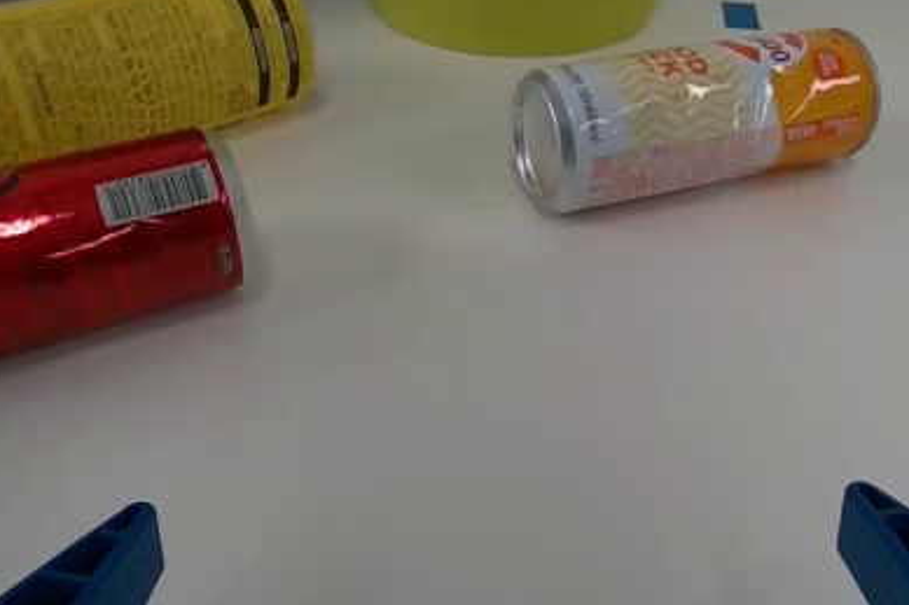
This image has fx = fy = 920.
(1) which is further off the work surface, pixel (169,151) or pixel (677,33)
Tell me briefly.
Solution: It's pixel (169,151).
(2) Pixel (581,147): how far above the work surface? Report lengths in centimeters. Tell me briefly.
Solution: Its height is 3.8 cm.
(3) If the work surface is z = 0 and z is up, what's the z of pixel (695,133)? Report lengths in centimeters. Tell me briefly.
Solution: Its height is 3.5 cm.
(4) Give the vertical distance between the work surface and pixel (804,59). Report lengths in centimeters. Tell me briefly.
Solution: Its height is 5.1 cm.
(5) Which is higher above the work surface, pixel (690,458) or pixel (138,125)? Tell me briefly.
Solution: It's pixel (138,125).
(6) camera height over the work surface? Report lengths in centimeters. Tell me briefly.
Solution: It's 19.3 cm up.
